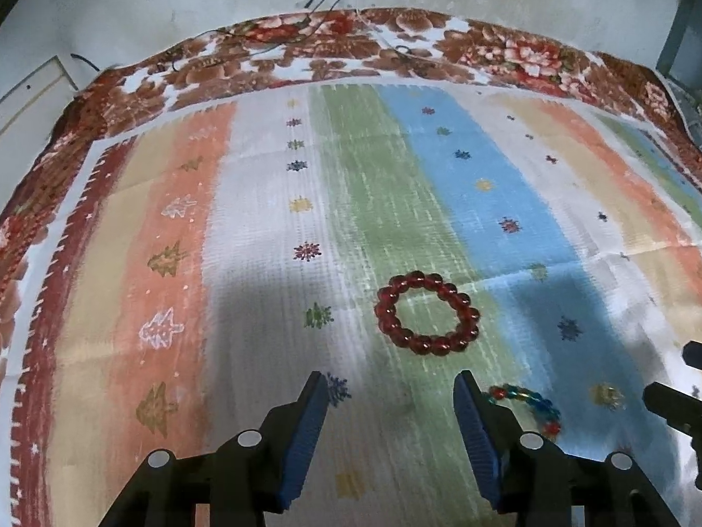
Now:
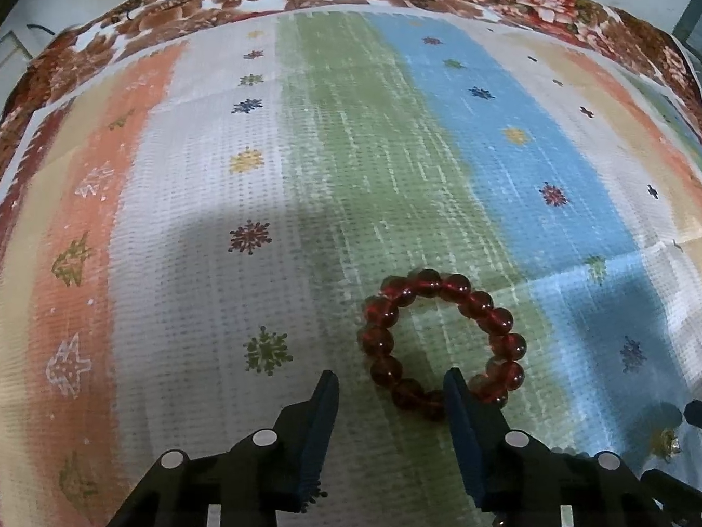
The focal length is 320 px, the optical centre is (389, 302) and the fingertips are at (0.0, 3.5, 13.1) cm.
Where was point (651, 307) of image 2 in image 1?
[589, 299]
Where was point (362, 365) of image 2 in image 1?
[377, 324]
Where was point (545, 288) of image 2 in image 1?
[496, 284]
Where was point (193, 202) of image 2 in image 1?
[266, 229]
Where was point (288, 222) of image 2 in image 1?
[330, 244]
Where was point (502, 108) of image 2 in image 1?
[476, 165]
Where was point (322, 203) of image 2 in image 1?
[351, 233]
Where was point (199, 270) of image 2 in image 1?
[273, 269]
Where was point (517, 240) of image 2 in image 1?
[478, 255]
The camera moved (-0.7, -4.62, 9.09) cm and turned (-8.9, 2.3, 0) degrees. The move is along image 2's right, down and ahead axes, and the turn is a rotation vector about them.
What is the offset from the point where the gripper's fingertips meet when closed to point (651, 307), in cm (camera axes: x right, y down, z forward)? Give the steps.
Same point in image 1: (589, 299)
Lens distortion: too large to triangulate
Depth by eye: about 16.5 cm
Right of the camera: about 17.9 cm
Down from the camera: about 0.4 cm
Offset = (right, down, depth) - fingertips = (17.9, 0.4, 16.5) - (0.0, 3.5, 13.1) = (17.9, -3.1, 3.4) cm
Is that point where the fingertips would close? no
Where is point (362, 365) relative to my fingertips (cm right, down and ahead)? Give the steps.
Same point in image 1: (377, 324)
Lens distortion: small
With the camera's turn undone = (377, 324) rotated by (8.9, -2.3, 0) degrees = (364, 274)
Disparity in y = 274 - 365 = -91 px
Pixels from centre = 274 - 302 = -28 px
Depth = (focal length * move down - pixels from centre * move ahead) / disparity = (320 * (-4.62) - (-28) * 9.09) / (-91) = (-1478.4 - (-254.52)) / (-91) = -1223.88 / (-91) = 13.4 cm
Right of the camera = (x - centre x) * depth / focal length = (362 - 389) * 13.4 / 320 = -1.1 cm
Down from the camera = (y - centre y) * depth / focal length = (365 - 302) * 13.4 / 320 = 2.6 cm
Offset = (right, down, depth) - fingertips = (-1.1, 2.6, 13.4) - (0.0, 3.5, 13.1) = (-1.1, -0.9, 0.3) cm
Is that point where the fingertips would close? maybe
